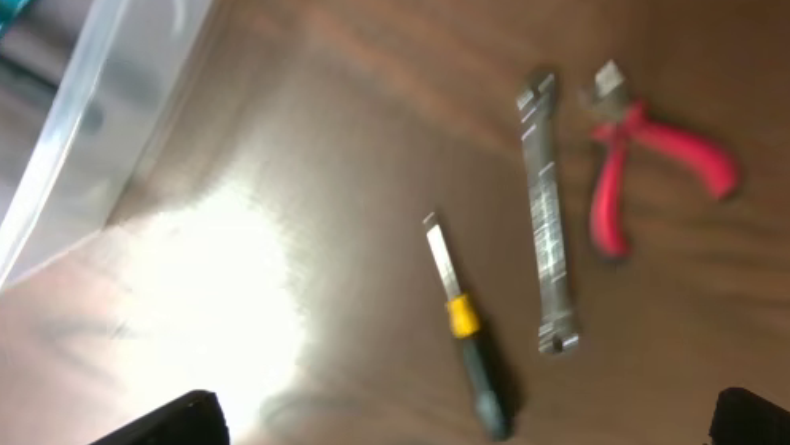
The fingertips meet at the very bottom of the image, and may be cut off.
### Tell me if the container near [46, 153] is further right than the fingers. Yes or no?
no

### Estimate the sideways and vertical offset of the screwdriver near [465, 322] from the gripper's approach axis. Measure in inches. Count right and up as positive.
[0.1, -4.0]

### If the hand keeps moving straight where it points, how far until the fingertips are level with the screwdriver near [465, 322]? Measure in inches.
7.4

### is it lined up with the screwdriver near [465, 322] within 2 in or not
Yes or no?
no

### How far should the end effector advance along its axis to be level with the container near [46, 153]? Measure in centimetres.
11.8

